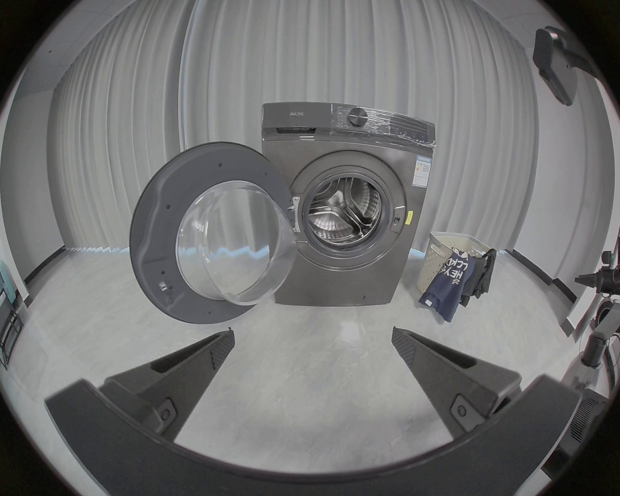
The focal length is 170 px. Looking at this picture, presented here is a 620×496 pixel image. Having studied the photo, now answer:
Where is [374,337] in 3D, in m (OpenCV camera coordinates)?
(0.281, 0.394, 0.655)

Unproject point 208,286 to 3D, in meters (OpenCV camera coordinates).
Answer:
(-0.215, 0.083, 0.321)

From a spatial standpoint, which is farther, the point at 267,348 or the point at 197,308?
the point at 267,348

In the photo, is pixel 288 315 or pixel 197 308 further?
pixel 288 315

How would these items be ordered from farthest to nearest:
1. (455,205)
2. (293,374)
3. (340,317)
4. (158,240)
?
1. (455,205)
2. (340,317)
3. (293,374)
4. (158,240)

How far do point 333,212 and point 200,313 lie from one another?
75.0 cm

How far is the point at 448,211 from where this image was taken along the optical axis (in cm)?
114.7

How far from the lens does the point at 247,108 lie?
0.78 metres

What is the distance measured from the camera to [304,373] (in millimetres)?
525

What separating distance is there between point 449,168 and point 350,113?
1066 millimetres

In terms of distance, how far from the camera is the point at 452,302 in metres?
0.64

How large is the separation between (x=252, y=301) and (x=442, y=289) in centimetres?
84.8

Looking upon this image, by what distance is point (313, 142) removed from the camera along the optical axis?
47.0cm

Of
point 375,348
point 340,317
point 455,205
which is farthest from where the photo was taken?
point 455,205

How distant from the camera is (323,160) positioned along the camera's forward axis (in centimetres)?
50.4

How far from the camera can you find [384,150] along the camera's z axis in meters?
0.47

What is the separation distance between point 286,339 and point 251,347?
0.482 ft

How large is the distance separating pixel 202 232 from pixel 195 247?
1.29 inches

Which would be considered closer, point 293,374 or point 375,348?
point 293,374

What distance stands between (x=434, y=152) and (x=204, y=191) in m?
1.44

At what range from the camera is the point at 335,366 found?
54.9 cm

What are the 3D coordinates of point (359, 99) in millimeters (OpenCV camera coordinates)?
(304, -902, 790)

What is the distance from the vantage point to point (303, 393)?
457mm
